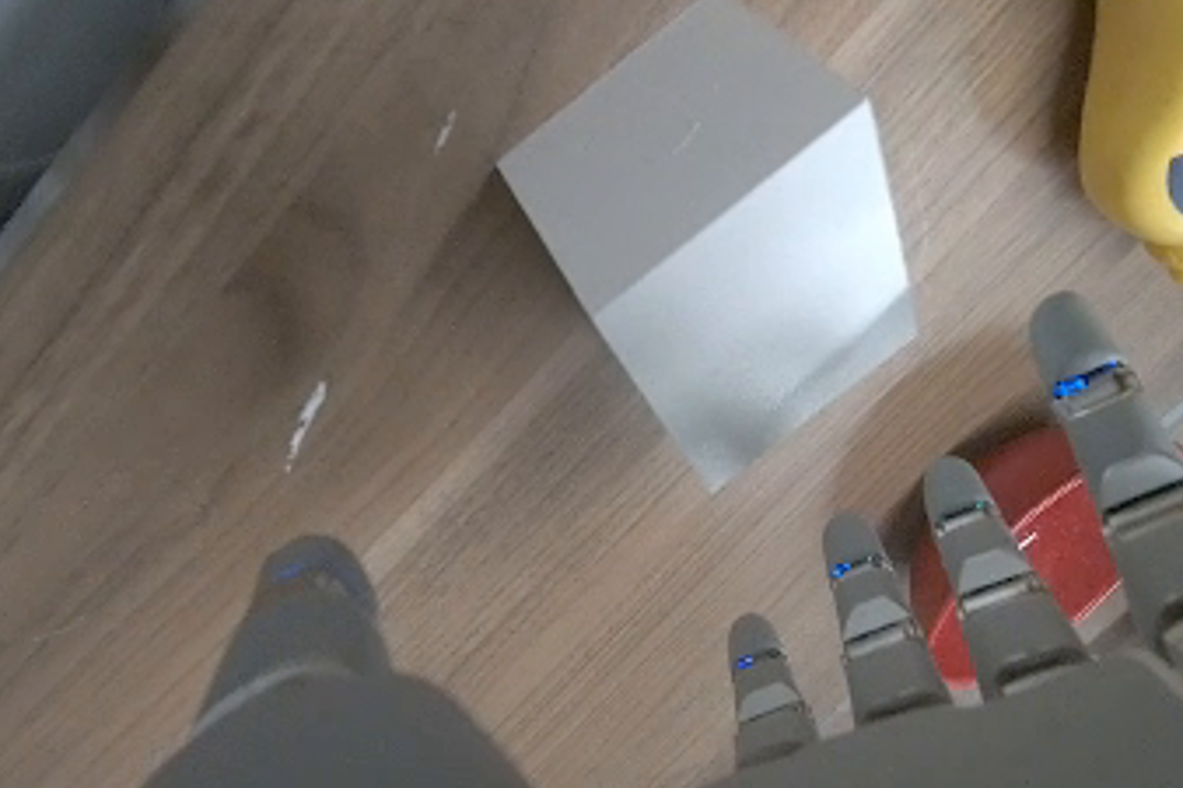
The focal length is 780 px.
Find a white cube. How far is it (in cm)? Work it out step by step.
Location: (701, 187)
Endpoints: (600, 327), (872, 118)
Size in the image = √((872 − 600)² + (327 − 118)²) = 343 px
Real size ≈ 6.4 cm
Depth = focal length × real size ÷ size in the image = 780 × 6.4 ÷ 343 = 14.6 cm
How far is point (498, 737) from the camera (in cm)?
34.9
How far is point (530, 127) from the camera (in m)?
0.188
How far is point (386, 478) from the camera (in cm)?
23.2
